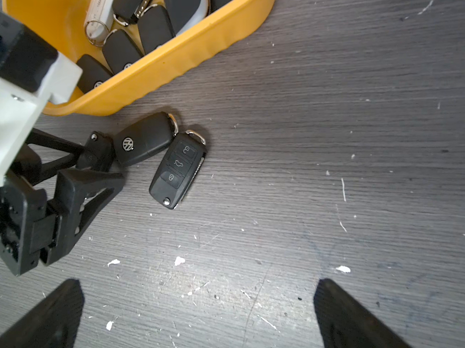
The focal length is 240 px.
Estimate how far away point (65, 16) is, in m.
0.26
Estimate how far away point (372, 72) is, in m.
0.18
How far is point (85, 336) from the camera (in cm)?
26.5
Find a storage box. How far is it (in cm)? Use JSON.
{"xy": [206, 45], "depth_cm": 18.8}
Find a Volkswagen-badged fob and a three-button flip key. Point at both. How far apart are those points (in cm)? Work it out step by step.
Volkswagen-badged fob: pixel (144, 139), depth ≈ 22.8 cm
Three-button flip key: pixel (177, 169), depth ≈ 21.4 cm
Difference in the image plane ≈ 4.2 cm
Depth difference = 22.8 − 21.4 = 1.4 cm
Total distance = √(difference in the image plane² + depth difference²) = √(4.2² + 1.4²) = 4.4 cm
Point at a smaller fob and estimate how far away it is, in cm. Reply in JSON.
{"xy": [98, 151], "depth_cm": 24.0}
